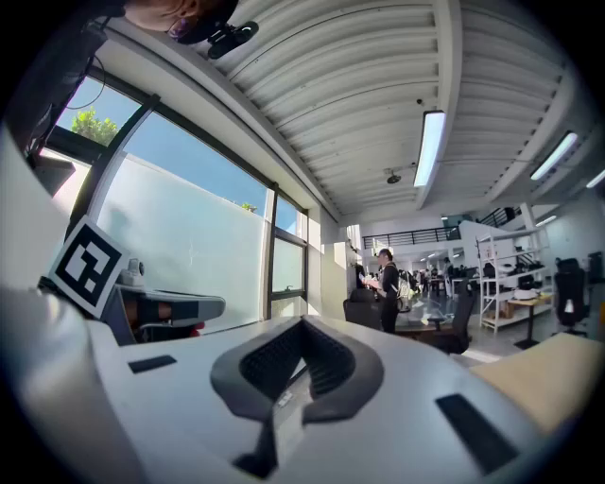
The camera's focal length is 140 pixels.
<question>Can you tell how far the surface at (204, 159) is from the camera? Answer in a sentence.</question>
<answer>I'd say 1.02 meters.</answer>
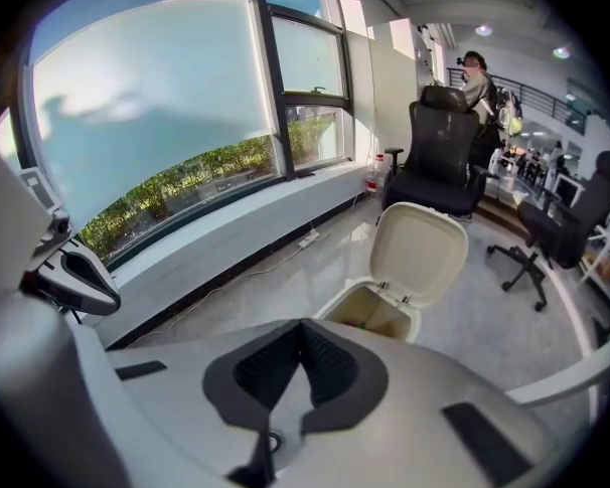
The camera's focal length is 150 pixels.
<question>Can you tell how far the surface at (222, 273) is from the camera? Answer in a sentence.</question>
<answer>I'd say 0.89 meters.</answer>
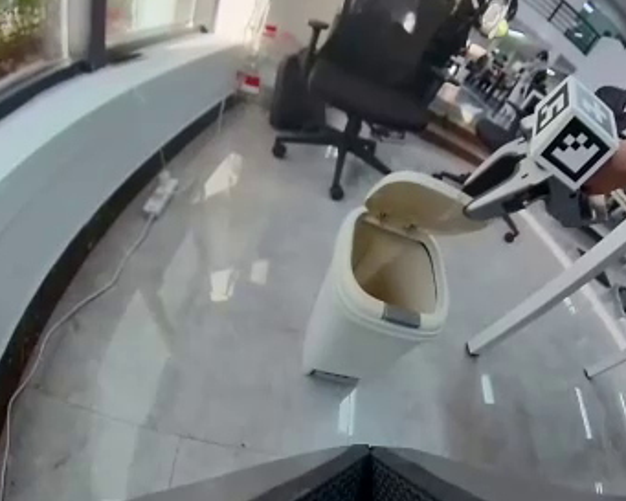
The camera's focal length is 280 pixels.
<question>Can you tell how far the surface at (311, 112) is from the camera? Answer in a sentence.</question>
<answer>I'd say 1.51 meters.</answer>
